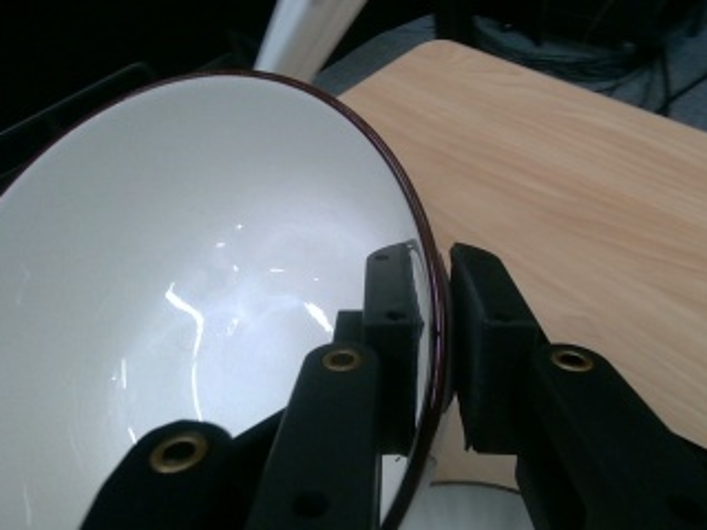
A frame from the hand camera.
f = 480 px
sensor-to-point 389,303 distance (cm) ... 8.3
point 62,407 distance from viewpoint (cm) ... 17.5
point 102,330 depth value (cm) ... 18.6
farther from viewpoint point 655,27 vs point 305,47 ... point 655,27
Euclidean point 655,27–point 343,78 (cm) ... 85.3
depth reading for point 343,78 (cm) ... 137.4
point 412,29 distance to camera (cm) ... 145.7
